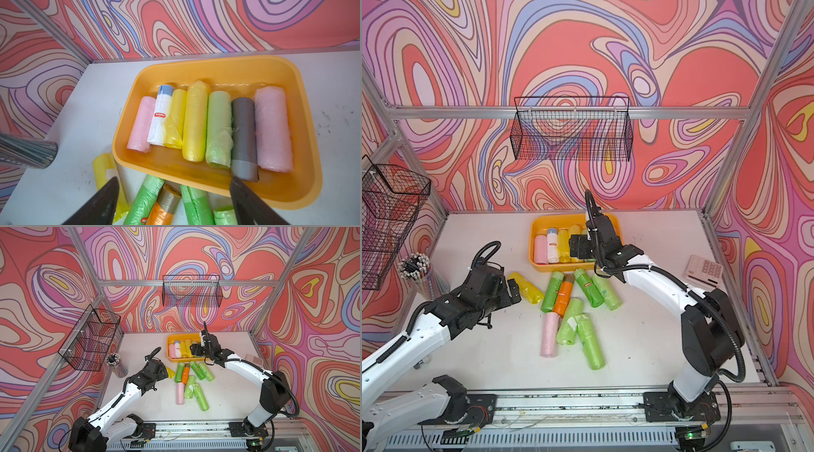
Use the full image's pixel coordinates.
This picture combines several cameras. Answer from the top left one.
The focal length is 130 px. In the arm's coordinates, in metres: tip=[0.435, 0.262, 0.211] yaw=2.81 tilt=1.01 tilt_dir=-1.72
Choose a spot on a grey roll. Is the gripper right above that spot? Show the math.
Grey roll: pixel (243, 136)
Spot straight below the gripper: (196, 187)
Gap right in the image: about 0.090 m
Gap up in the image: about 0.077 m
Image right, in the arm's axes = (cos(yaw), sin(yaw)) = (cos(2.81), sin(2.81)) = (-0.946, 0.326)
Image up, in the arm's axes = (-sin(yaw), cos(yaw)) = (-0.326, -0.946)
Move = gap right * image right + gap up * image up = 0.090 * (-0.946, 0.326) + 0.077 * (-0.326, -0.946) = (-0.110, -0.044) m
Target = tip + move = (0.435, 0.262) + (-0.110, -0.044) = (0.325, 0.218) m
Length of the move = sqrt((-0.110)^2 + (-0.044)^2) = 0.118 m
Lined up (within 0.02 m)? 0.118 >= 0.02, so no
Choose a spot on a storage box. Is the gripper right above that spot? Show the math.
Storage box: pixel (214, 66)
Spot straight below the gripper: (196, 187)
Gap right in the image: about 0.061 m
Gap up in the image: about 0.232 m
Image right, in the arm's axes = (cos(yaw), sin(yaw)) = (cos(2.81), sin(2.81)) = (-0.946, 0.326)
Image up, in the arm's axes = (-sin(yaw), cos(yaw)) = (-0.326, -0.946)
Move = gap right * image right + gap up * image up = 0.061 * (-0.946, 0.326) + 0.232 * (-0.326, -0.946) = (-0.133, -0.200) m
Target = tip + move = (0.435, 0.262) + (-0.133, -0.200) = (0.302, 0.062) m
Length of the move = sqrt((-0.133)^2 + (-0.200)^2) = 0.240 m
Lined up (within 0.02 m)? 0.240 >= 0.02, so no
